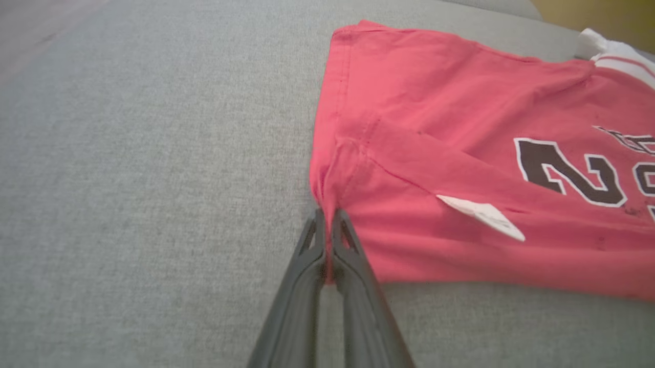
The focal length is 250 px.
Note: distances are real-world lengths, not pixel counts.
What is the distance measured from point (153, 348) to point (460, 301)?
5.44 inches

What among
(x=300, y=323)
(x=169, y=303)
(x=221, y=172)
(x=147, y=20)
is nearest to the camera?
(x=300, y=323)

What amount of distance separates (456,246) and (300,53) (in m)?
0.178

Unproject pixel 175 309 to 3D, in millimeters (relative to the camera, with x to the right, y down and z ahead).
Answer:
(-64, 49, 103)

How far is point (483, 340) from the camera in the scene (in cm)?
11.7

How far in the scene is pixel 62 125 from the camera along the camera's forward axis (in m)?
0.140

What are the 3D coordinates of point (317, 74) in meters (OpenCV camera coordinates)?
(-0.008, -0.088, 0.183)

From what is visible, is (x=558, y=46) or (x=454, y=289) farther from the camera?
(x=558, y=46)

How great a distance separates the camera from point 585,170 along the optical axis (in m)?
0.163

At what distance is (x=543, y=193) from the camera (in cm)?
14.1

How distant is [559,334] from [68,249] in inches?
9.53

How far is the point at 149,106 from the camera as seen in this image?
0.499ft

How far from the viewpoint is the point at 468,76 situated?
0.621 feet

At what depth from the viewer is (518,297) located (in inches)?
4.94

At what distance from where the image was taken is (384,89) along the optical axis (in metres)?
0.173

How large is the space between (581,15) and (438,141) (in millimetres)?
744

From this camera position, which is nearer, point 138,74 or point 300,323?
point 300,323

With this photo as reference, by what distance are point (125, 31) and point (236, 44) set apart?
0.345ft

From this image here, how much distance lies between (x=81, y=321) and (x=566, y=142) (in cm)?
29.2

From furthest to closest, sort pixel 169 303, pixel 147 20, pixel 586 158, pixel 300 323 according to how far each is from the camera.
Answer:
pixel 147 20 > pixel 586 158 > pixel 169 303 > pixel 300 323

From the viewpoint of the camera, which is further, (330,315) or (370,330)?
(330,315)

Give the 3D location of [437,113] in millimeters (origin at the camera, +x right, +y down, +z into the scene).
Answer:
(71, -53, 162)

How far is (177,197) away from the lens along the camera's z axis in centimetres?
12.4
